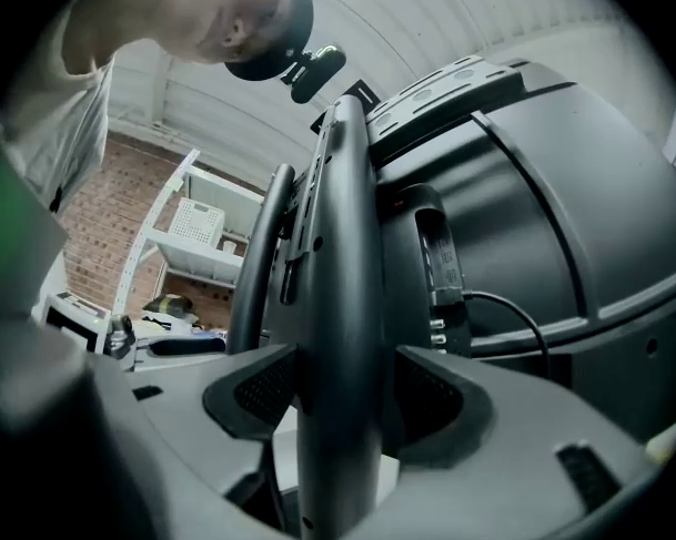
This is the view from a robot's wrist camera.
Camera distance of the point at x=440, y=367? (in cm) 5.7 centimetres
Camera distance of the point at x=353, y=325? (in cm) 9.5 centimetres
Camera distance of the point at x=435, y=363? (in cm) 6.0 centimetres
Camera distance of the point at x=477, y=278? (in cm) 13.3 centimetres
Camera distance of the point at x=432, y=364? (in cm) 6.1 centimetres
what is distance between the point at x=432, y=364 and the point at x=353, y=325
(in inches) 1.8 inches
